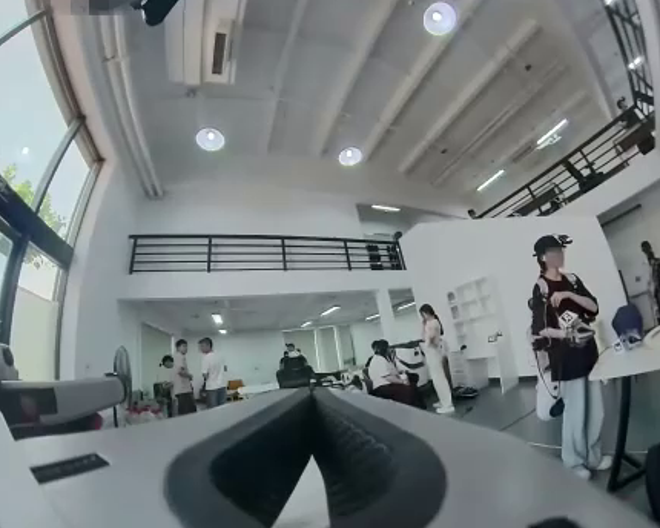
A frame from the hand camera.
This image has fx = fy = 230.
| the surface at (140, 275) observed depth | 324.5 cm |
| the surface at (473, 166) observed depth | 626.0 cm |
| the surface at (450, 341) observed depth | 404.5 cm |
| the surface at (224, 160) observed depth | 496.5 cm |
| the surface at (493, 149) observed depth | 557.0 cm |
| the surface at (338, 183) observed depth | 597.1 cm |
